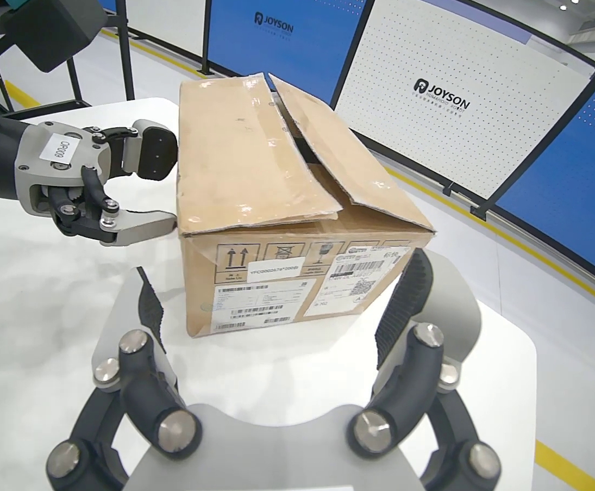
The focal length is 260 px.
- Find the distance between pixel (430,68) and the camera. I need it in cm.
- 184 cm.
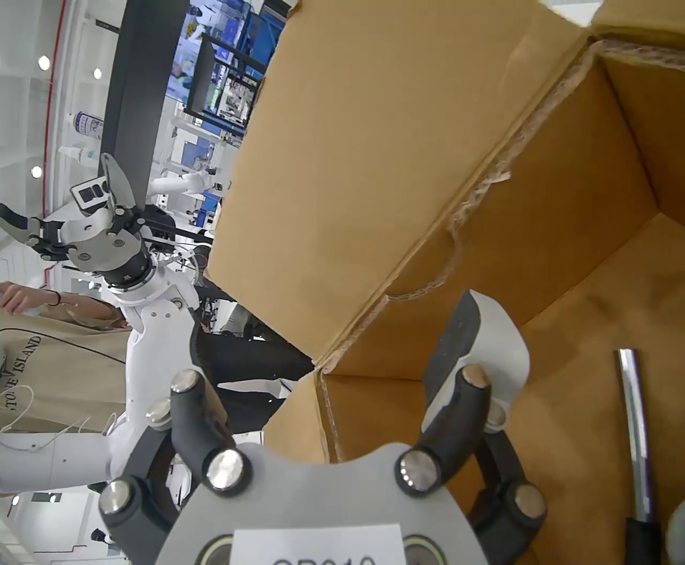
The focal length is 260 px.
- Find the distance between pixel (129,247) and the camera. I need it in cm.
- 31 cm.
